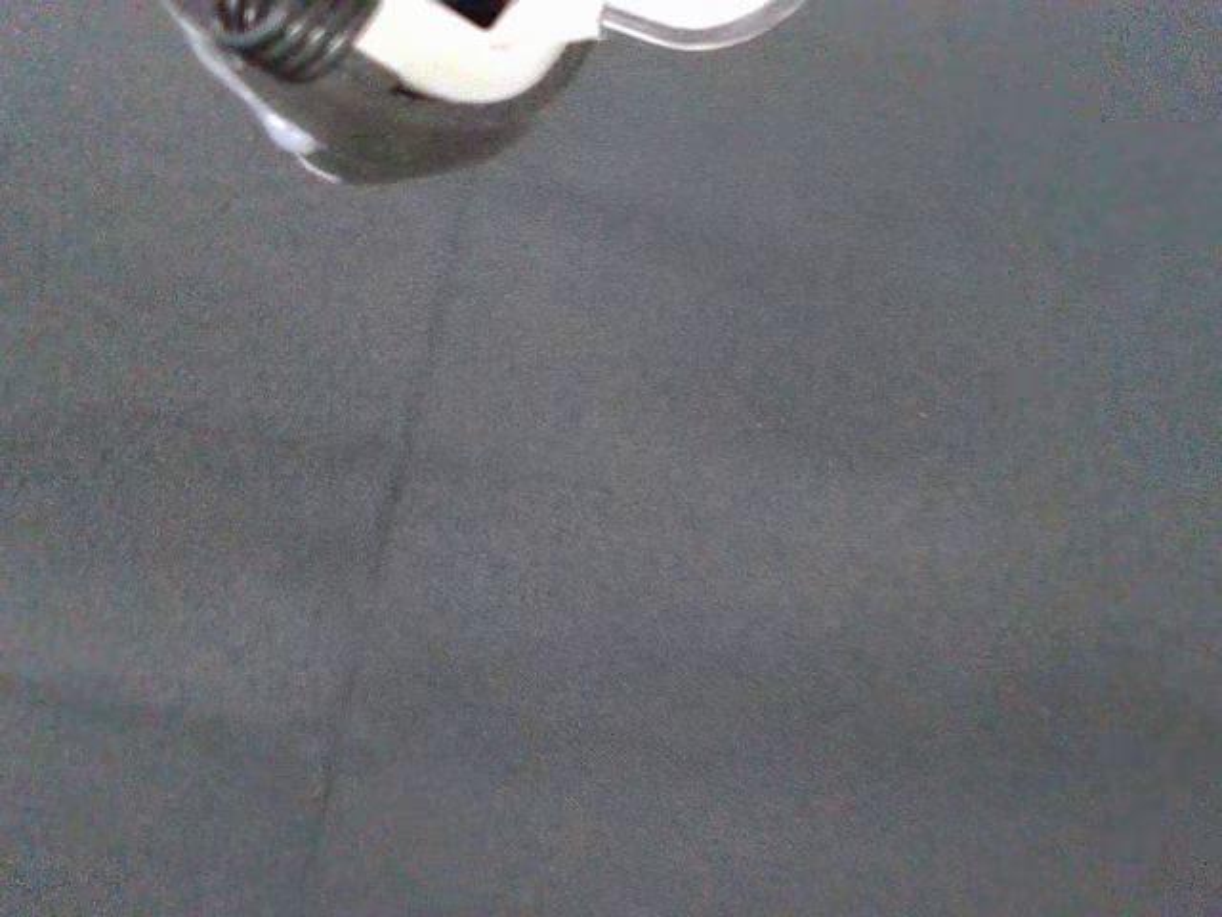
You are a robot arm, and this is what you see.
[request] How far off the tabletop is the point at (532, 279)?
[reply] about 0.0 in
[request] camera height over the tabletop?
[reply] about 8.6 in
